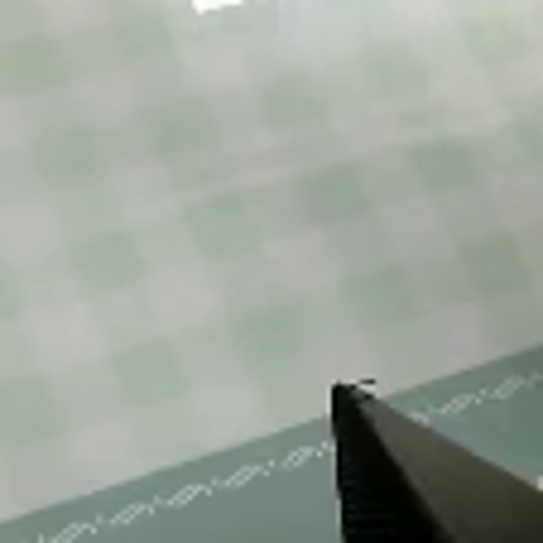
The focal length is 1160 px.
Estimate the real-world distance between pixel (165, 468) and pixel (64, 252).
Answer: Looks like 14.9cm.
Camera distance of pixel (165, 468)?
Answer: The camera is 66.6cm from pixel (165, 468).
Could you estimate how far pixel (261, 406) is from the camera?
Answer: Somewhere near 68.8cm.
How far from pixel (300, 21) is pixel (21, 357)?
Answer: It comes to 30.6cm.
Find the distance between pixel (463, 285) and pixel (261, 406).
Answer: Around 15.2cm, point to point.
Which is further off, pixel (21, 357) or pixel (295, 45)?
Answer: Pixel (295, 45), by depth.
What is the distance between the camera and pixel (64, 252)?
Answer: Approximately 70.9cm.
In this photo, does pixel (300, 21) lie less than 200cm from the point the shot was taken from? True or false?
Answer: true
